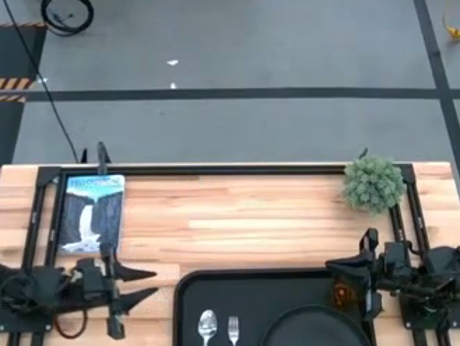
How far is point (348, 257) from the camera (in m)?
0.848
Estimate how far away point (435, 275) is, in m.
0.769
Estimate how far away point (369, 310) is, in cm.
78.4
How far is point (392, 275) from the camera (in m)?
0.773
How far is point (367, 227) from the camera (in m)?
0.885
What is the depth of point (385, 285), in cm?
83.2
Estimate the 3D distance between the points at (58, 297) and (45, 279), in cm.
4.4
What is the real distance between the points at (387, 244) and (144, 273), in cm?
44.7
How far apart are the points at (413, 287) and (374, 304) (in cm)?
10.6
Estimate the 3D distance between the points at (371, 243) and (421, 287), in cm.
12.4
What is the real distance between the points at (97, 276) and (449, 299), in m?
0.696
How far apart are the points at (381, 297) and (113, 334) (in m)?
0.475
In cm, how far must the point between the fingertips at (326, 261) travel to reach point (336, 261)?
1.9
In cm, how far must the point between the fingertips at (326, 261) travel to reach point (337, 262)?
2.3
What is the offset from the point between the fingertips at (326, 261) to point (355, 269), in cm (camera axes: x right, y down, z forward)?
5.0, 1.5, -1.9
